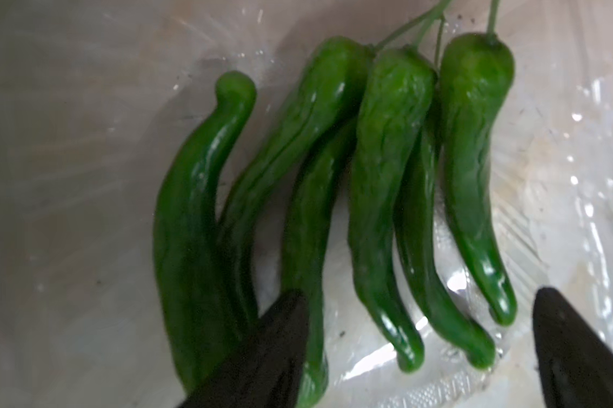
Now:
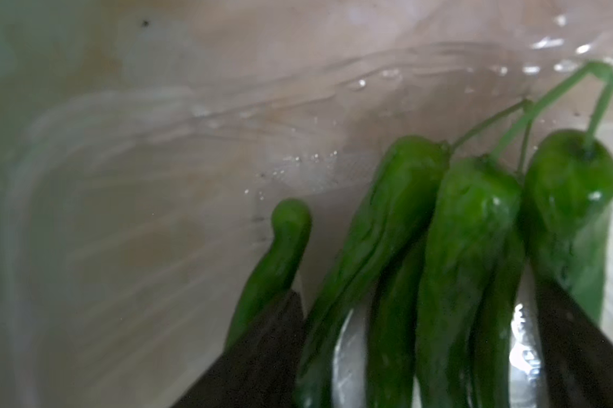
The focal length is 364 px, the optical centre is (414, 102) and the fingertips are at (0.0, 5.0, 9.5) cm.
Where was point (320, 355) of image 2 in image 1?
[243, 220]
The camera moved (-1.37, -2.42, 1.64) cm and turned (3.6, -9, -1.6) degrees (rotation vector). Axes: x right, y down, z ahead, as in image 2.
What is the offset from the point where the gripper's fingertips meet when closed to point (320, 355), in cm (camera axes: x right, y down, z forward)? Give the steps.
Same point in image 1: (243, 220)
Lens distortion: small
Without the rotation = (243, 220) rotated by (-3.6, 9, 1.6) degrees = (302, 234)
Parallax in y = 234 - 355 = -121 px
Pixels from centre = 234 - 102 = 132 px
Depth = (focal length * move down - pixels from centre * move ahead) / parallax = (364 * (-2.42) - 132 * 1.64) / (-121) = (-880.88 - 216.48) / (-121) = -1097.36 / (-121) = 9.1 cm
Right of the camera: about -2.4 cm
Down from the camera: about 5.9 cm
From the fingertips = (right, down, depth) - fingertips = (-2.4, 5.9, 9.1) - (0.0, 5.0, 9.5) = (-2.4, 0.9, -0.4) cm
Between the fingers? maybe
